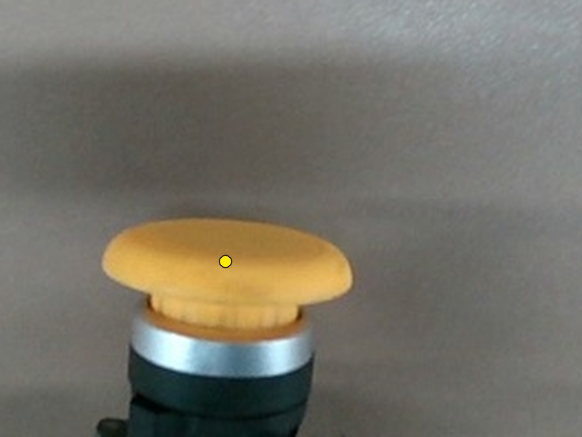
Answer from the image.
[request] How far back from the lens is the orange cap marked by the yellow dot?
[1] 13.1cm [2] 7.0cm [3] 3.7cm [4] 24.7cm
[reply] [1] 13.1cm
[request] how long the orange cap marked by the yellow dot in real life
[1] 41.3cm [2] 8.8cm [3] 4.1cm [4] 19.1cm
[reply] [3] 4.1cm
